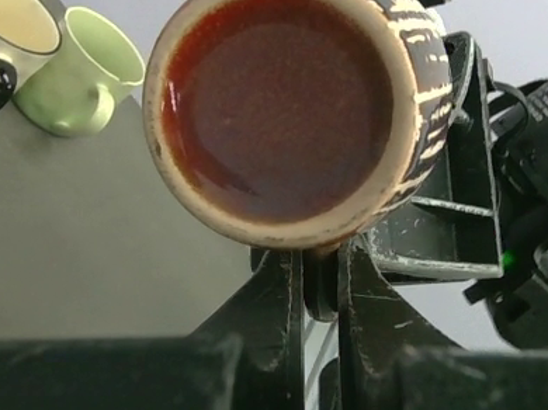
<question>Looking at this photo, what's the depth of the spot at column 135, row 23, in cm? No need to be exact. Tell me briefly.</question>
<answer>Approximately 73 cm.</answer>
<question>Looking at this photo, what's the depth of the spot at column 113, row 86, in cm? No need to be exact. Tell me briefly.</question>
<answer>Approximately 48 cm.</answer>
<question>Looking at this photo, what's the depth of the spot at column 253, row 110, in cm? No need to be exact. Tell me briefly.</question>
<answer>Approximately 8 cm.</answer>
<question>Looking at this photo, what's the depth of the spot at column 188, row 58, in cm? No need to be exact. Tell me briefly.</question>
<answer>Approximately 8 cm.</answer>
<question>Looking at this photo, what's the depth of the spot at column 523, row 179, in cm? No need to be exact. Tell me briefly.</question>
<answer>Approximately 28 cm.</answer>
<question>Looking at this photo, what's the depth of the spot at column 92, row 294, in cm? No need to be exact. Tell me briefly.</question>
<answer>Approximately 44 cm.</answer>
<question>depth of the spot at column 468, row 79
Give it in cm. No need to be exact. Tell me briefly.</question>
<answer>Close to 22 cm.</answer>
